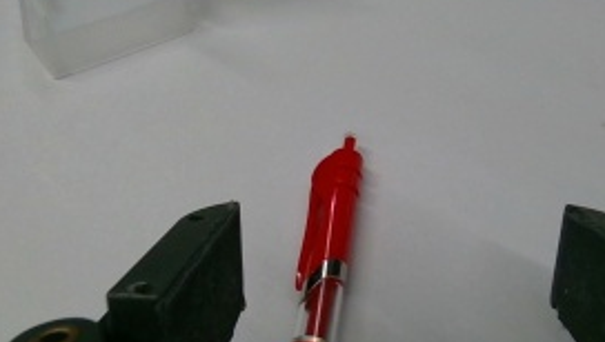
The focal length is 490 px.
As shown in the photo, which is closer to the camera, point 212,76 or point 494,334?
point 494,334

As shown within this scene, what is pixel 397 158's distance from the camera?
16.8 centimetres

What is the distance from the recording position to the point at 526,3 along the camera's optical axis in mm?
222

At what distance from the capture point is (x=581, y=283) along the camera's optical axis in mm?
83

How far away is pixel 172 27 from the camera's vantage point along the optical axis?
25.0 cm

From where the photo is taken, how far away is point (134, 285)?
6.9 centimetres

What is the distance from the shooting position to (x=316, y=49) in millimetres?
224

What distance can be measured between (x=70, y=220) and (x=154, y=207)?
0.099ft

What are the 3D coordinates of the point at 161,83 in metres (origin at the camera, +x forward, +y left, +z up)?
(0.226, 0.062, 0.039)

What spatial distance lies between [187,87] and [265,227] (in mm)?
91

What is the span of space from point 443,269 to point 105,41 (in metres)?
0.190

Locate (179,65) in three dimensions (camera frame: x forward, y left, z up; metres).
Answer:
(0.234, 0.056, 0.049)

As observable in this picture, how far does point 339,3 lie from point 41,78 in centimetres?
14.9

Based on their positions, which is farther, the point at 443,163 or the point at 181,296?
the point at 443,163

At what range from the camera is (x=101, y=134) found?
8.17 inches

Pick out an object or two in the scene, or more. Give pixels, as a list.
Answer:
- clear barrel (323,287)

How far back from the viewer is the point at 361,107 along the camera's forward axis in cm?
19.0

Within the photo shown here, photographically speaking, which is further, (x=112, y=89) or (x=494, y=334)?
(x=112, y=89)
